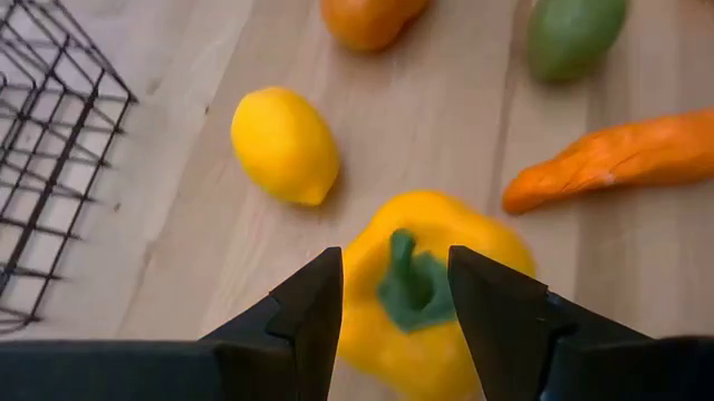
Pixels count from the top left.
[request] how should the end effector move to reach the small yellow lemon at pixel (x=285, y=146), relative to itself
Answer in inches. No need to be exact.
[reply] Looks like 2 inches to the left, 1 inch up and 3 inches forward.
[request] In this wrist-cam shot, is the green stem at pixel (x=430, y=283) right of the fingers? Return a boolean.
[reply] true
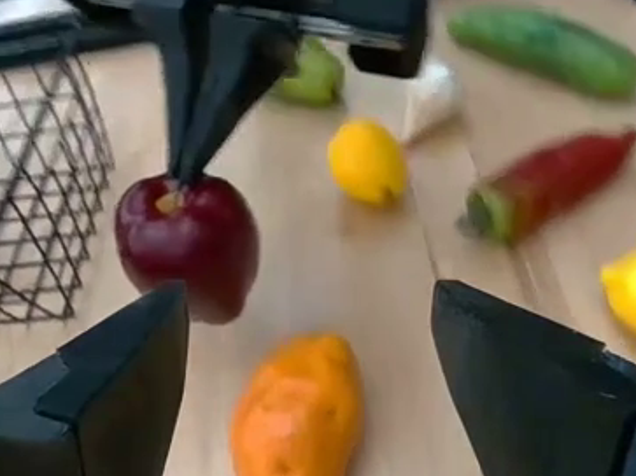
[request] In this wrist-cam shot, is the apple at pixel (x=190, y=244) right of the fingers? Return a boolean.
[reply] false
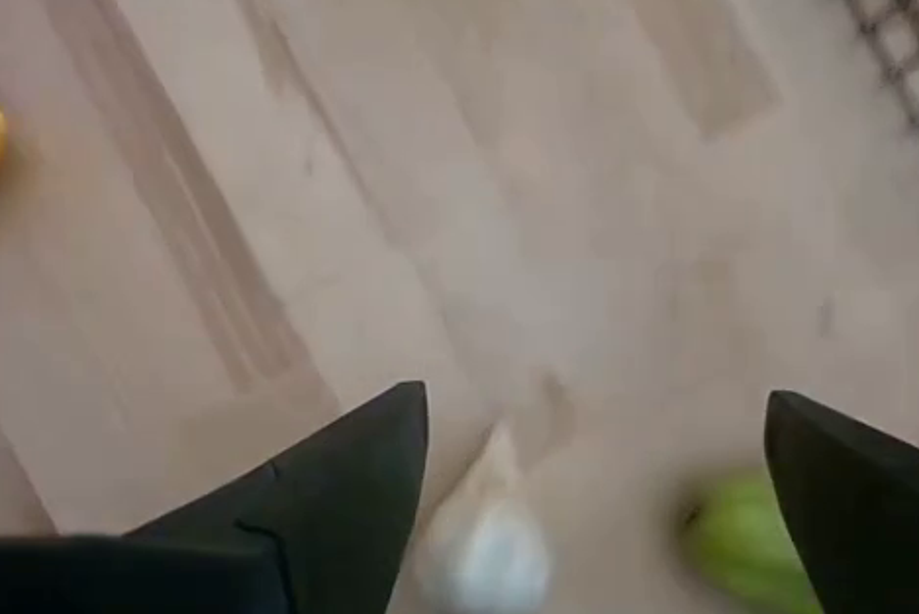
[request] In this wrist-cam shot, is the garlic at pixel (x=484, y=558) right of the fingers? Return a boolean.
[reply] false
